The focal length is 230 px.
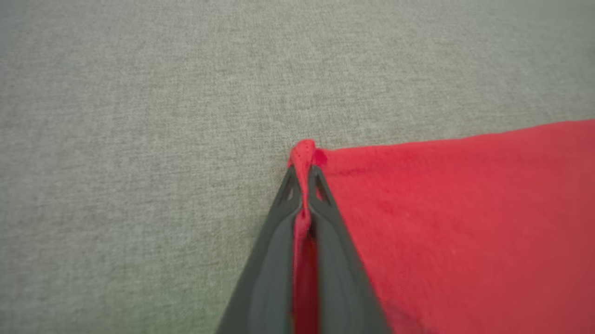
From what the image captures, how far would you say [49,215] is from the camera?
0.09 meters

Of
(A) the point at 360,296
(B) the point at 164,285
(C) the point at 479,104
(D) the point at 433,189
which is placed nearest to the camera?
(A) the point at 360,296

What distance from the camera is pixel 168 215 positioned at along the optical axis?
0.09 meters

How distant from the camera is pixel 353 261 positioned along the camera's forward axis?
63 mm

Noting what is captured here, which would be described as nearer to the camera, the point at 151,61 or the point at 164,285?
the point at 164,285

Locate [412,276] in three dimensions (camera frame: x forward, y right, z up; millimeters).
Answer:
(86, 44, -45)

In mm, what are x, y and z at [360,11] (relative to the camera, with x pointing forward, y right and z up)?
(150, 42, 100)

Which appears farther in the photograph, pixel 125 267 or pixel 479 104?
pixel 479 104

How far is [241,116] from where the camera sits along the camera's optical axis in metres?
0.11

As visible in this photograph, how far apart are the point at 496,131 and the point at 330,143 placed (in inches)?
3.62

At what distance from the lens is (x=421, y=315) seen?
0.08m

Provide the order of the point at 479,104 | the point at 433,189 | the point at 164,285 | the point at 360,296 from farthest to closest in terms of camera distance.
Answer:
the point at 479,104, the point at 433,189, the point at 164,285, the point at 360,296

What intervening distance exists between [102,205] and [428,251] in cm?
13.3

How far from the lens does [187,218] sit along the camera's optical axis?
8.9cm

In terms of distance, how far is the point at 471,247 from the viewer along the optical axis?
0.09m

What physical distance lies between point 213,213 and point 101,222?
0.144 ft

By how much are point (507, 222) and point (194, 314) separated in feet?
0.44

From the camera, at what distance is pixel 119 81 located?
11.1cm

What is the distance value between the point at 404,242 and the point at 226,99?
103 mm

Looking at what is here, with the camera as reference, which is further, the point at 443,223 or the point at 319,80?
the point at 319,80

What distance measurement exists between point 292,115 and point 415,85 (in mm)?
73

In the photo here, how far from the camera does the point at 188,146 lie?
100 mm

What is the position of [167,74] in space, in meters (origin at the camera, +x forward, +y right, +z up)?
(0.114, -0.067, 0.044)
